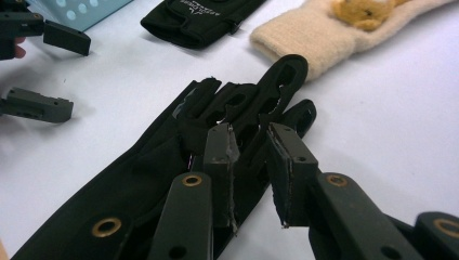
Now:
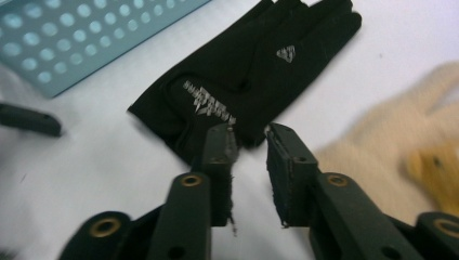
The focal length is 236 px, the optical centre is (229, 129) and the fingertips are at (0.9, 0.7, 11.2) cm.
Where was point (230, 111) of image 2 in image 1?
[215, 10]
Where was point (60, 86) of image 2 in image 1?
[82, 25]
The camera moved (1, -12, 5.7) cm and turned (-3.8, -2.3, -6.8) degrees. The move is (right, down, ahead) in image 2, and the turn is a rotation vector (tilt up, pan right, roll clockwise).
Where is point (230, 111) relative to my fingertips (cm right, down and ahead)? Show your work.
Same point in image 1: (215, 10)
Lens distortion: small
With the camera's turn undone = (215, 10) rotated by (3.8, 2.3, 6.8) degrees = (240, -11)
Disparity in y = -11 - 111 = -122 px
Pixels from centre = -11 - 129 = -140 px
Depth = (focal length * move down - pixels from centre * move ahead) / disparity = (236 * (-12) - (-140) * 5.7) / (-122) = (-2832 - (-798)) / (-122) = -2034 / (-122) = 16.7 cm
Right of the camera = (x - centre x) * depth / focal length = (230 - 229) * 16.7 / 236 = 0.1 cm
Down from the camera = (y - centre y) * depth / focal length = (111 - 129) * 16.7 / 236 = -1.3 cm
Offset = (right, down, depth) - fingertips = (0.1, -1.3, 16.7) - (0.9, 0.7, 11.2) = (-0.8, -2.0, 5.5) cm
Between the fingers? no
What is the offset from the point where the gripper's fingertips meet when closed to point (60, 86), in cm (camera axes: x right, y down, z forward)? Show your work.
Same point in image 1: (82, 25)
Lens distortion: small
With the camera's turn undone = (82, 25) rotated by (3.8, 2.3, 6.8) degrees = (104, -8)
Disparity in y = -8 - 86 = -94 px
Pixels from centre = -8 - 129 = -137 px
Depth = (focal length * move down - pixels from centre * move ahead) / disparity = (236 * (-12) - (-137) * 5.7) / (-94) = (-2832 - (-780.9)) / (-94) = -2051.1 / (-94) = 21.8 cm
Right of the camera ~ -15.8 cm
Down from the camera ~ -4.1 cm
Offset = (right, down, depth) - fingertips = (-15.8, -4.1, 21.8) - (0.9, 0.7, 11.2) = (-16.7, -4.8, 10.6) cm
Between the fingers? no
